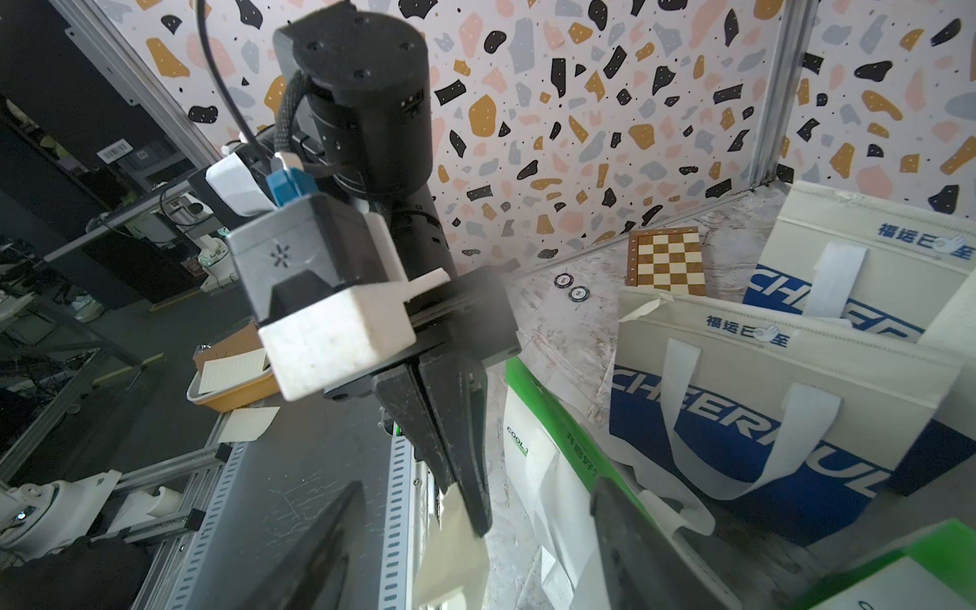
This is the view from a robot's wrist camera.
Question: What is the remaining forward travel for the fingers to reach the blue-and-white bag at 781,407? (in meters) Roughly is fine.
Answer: around 0.14 m

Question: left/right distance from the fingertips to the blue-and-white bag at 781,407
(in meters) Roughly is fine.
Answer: 0.23 m to the right

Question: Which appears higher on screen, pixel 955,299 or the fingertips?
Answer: pixel 955,299

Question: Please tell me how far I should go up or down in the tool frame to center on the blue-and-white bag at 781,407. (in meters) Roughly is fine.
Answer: 0.10 m down

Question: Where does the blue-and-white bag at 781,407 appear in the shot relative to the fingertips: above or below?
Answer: above

